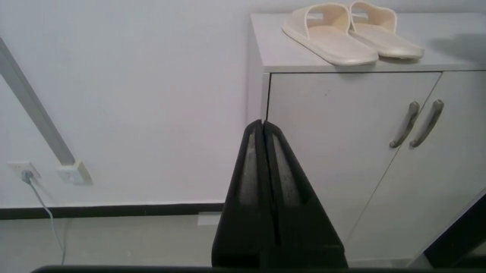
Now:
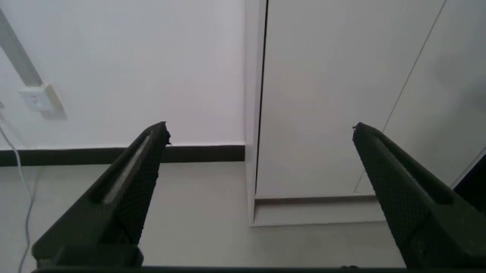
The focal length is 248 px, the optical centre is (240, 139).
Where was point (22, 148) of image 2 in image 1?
[52, 206]
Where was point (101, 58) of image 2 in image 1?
[125, 146]
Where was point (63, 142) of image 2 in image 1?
[88, 200]
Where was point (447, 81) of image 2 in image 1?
[396, 202]
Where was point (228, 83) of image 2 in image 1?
[231, 161]
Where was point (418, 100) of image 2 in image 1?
[376, 212]
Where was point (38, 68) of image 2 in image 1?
[72, 153]
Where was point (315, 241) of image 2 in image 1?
out of view
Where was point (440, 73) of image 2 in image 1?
[390, 199]
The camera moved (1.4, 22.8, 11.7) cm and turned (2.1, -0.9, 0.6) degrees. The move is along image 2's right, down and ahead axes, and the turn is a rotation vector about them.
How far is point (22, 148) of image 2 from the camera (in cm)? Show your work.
Same point in image 1: (52, 206)
Lens distortion: small
Without the rotation = (52, 206) rotated by (-2.1, 0.9, -0.6) degrees = (57, 217)
Disparity in y = 217 - 148 = 69 px
Pixels from centre = 217 - 139 = 78 px
Depth = (focal length * move down - pixels from centre * move ahead) / disparity = (248 * 22.8 - 78 * 11.7) / 69 = (5654.4 - 912.6) / 69 = 4741.8 / 69 = 68.7 cm
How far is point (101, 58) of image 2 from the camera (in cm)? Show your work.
Same point in image 1: (125, 146)
Lens distortion: small
Without the rotation = (125, 146) rotated by (-2.1, 0.9, -0.6) degrees = (130, 156)
Disparity in y = 156 - 58 = 98 px
Pixels from centre = 156 - 139 = 17 px
Depth = (focal length * move down - pixels from centre * move ahead) / disparity = (248 * 22.8 - 17 * 11.7) / 98 = (5654.4 - 198.9) / 98 = 5455.5 / 98 = 55.7 cm
